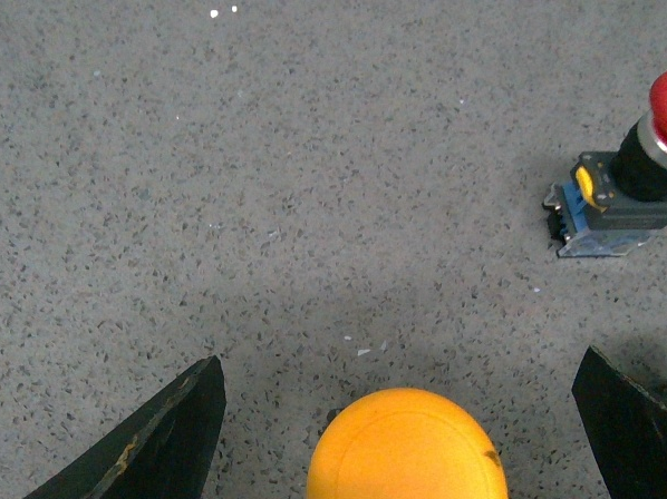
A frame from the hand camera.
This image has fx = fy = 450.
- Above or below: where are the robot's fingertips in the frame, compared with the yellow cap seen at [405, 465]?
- above
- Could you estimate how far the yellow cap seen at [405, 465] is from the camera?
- 3 inches
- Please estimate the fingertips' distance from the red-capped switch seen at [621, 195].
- 5 inches
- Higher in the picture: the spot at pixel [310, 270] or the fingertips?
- the spot at pixel [310, 270]
